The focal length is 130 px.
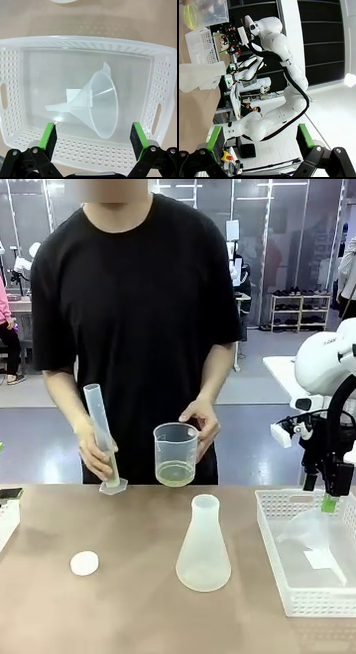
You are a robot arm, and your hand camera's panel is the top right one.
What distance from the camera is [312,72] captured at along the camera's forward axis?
210.52 inches

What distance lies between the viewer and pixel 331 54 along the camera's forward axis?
5.240 metres

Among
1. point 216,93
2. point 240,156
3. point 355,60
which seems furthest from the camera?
point 355,60

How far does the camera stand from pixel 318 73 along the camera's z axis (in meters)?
5.433

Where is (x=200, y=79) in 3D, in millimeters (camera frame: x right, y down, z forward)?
(-218, -29, 395)

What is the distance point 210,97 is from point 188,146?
38.9cm

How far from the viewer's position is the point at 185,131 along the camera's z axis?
1.171ft

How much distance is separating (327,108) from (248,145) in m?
3.012

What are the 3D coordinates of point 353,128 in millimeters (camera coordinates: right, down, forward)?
(2569, 1157, 3240)

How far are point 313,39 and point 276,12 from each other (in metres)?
1.803

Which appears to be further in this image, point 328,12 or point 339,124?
point 328,12

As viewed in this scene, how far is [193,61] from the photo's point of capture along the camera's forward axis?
1.661 ft

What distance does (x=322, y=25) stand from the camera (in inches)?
184.52

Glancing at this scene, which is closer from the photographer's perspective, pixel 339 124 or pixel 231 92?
pixel 231 92

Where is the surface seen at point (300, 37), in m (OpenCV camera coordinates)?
(1.196, -1.837, 4.519)

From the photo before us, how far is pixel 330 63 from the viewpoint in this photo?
539.3cm

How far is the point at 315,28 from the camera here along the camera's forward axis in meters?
4.672

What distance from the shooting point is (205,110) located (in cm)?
57.1

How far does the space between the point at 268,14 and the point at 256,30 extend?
169.64 inches

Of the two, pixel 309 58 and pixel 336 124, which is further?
pixel 309 58

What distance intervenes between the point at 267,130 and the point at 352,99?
493.3cm

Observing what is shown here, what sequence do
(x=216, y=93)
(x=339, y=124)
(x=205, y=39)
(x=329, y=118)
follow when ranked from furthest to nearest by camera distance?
(x=329, y=118), (x=339, y=124), (x=216, y=93), (x=205, y=39)

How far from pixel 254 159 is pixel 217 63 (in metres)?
2.951
